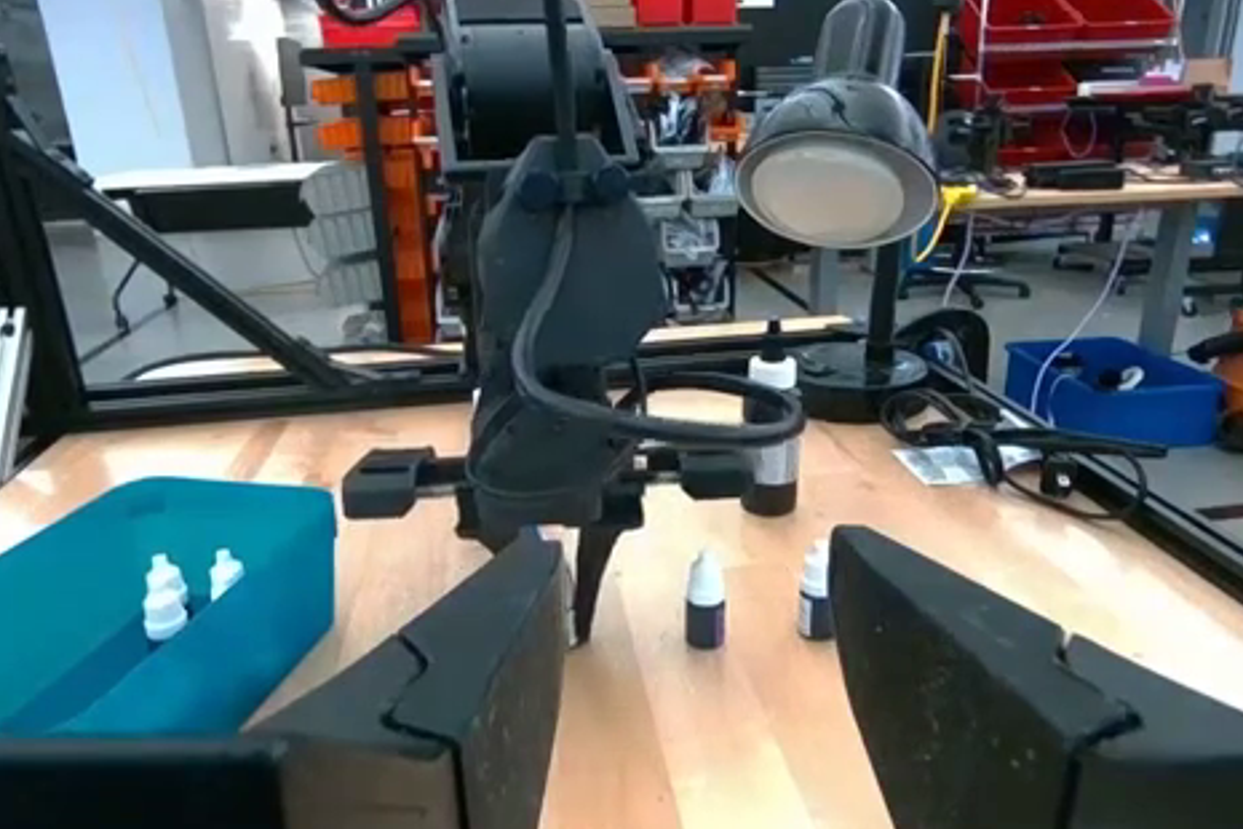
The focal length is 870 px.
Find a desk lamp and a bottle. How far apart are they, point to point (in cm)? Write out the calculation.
Desk lamp: at (835, 175), depth ≈ 53.5 cm
Bottle: at (776, 474), depth ≈ 53.0 cm
Difference in the image plane ≈ 18.9 cm
Depth difference = 53.5 - 53.0 = 0.5 cm
Straight-line distance = √(difference in the image plane² + depth difference²) = √(18.9² + 0.5²) = 18.9 cm
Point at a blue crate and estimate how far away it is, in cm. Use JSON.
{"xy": [14, 659], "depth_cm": 38.5}
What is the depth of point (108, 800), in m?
0.035
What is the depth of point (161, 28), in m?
3.682
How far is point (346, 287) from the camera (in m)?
2.862
